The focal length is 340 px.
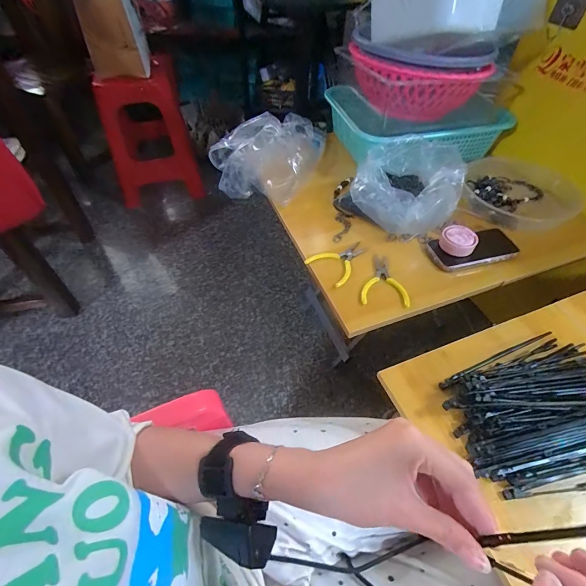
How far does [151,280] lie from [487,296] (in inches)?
40.98

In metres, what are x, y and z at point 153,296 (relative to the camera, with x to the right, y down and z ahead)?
(-0.476, 0.011, 1.160)

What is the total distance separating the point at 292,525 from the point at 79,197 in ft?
5.38

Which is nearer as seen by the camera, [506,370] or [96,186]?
[506,370]

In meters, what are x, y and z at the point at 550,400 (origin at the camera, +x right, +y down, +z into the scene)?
(0.291, 0.121, 0.377)

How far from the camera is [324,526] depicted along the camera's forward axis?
15.02 inches

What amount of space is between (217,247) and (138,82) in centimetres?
62.4

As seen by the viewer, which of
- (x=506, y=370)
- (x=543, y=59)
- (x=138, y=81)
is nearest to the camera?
(x=506, y=370)

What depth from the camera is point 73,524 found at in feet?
0.69

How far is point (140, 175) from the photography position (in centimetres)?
145.7

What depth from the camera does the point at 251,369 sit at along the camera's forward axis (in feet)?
3.28

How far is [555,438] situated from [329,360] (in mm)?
685

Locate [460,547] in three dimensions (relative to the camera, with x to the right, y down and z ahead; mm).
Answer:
(107, 163, 213)

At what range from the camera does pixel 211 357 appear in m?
1.02

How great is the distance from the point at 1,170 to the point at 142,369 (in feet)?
1.92

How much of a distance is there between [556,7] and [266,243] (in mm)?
998

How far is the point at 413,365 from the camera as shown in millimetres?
431

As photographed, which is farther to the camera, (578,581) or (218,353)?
(218,353)

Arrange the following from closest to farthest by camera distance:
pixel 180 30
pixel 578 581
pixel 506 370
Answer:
pixel 578 581 < pixel 506 370 < pixel 180 30

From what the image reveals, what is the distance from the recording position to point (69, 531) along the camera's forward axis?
206 mm

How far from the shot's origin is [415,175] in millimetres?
708

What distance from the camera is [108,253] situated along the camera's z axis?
1.32m
